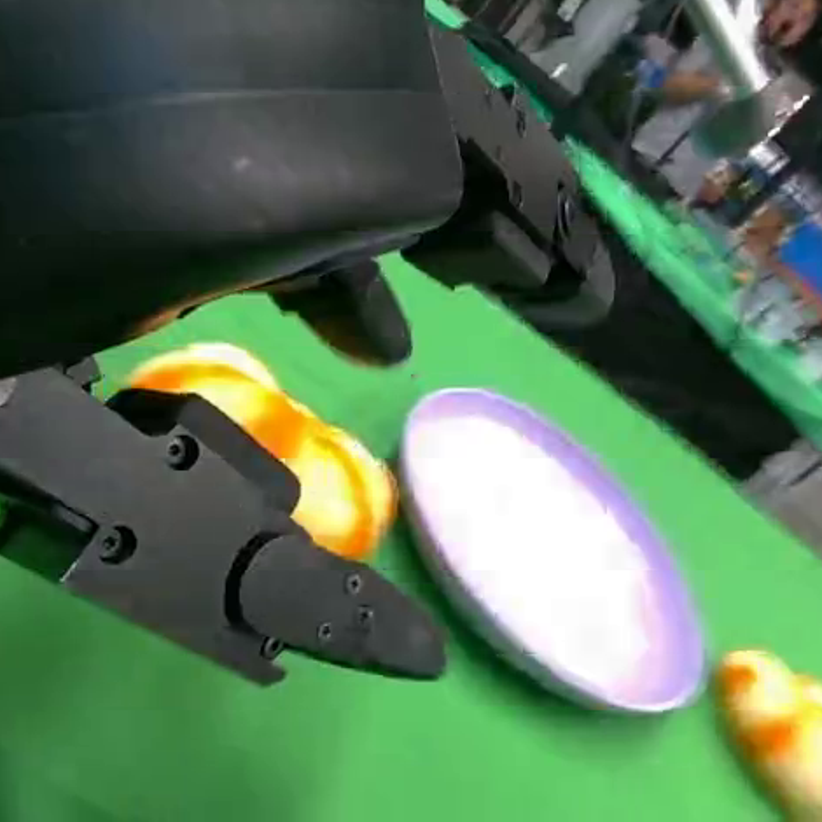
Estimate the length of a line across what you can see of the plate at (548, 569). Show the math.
True span ≈ 19.0 cm
Edge pixels: (417, 404), (676, 707)
Span in the image = √((676 - 417)² + (707 - 404)²) = 399 px
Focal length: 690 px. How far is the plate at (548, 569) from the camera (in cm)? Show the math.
Depth = focal length · true span / span in the image = 690 · 19.0 / 399 = 32.9 cm
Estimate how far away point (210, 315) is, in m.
0.333
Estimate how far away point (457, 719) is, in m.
0.253
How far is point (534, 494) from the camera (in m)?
0.403
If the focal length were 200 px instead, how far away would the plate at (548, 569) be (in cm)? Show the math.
Depth = focal length · true span / span in the image = 200 · 19.0 / 399 = 9.5 cm
